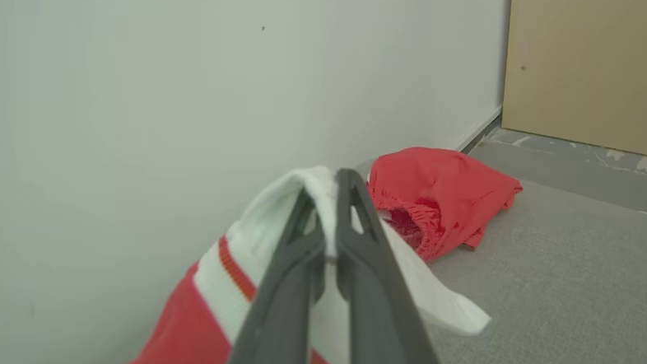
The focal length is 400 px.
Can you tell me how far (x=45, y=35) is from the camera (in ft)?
1.26

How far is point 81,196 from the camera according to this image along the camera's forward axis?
446 millimetres

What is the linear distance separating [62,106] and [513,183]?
0.50m

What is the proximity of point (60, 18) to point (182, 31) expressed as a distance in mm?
133

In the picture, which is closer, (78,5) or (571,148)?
(78,5)

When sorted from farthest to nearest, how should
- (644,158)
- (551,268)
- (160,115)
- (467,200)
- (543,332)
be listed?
(644,158), (160,115), (467,200), (551,268), (543,332)

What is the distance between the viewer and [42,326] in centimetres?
44.9

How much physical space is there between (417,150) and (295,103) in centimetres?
23.7

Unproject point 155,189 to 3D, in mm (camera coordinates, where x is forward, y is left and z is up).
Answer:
(510, 214, -9)

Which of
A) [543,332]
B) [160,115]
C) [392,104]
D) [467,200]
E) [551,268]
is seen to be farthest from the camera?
[392,104]

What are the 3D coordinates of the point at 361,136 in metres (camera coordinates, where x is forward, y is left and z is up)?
(0.801, -0.078, 0.093)

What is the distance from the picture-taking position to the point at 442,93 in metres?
1.01

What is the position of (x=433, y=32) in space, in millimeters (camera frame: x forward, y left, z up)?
(907, -255, 347)

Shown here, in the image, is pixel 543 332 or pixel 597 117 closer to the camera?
pixel 543 332

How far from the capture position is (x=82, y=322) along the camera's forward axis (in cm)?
48.3

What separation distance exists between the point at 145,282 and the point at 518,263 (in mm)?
455

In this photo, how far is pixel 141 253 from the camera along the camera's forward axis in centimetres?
51.8

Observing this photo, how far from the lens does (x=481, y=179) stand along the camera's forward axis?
45.2 centimetres

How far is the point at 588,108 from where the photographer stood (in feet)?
3.84

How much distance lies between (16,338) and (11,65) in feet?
0.97

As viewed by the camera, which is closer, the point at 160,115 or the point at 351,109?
the point at 160,115

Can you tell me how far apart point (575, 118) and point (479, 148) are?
305 mm

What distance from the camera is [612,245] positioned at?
400mm
